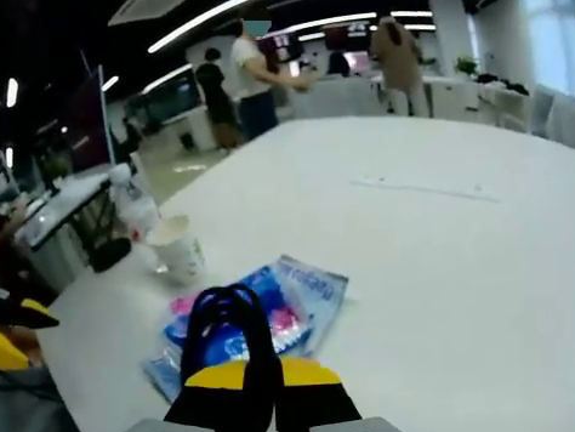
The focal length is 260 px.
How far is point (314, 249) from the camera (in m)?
0.338
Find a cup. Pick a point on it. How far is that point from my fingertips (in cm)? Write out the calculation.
Where the fingertips would meet: pixel (274, 350), depth: about 12.8 cm
Cup: pixel (171, 239), depth: about 30.7 cm
Forward = object depth - fingertip depth = 30.7 - 12.8 = 17.9 cm
Right of the fingertips: about -11.2 cm
Down from the fingertips: about -6.2 cm
Straight-line distance = sqrt(forward^2 + right^2 + down^2) = sqrt(17.9^2 + (-11.2)^2 + (-6.2)^2) = 22.0 cm
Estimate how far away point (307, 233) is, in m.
0.369
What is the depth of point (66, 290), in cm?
44.1
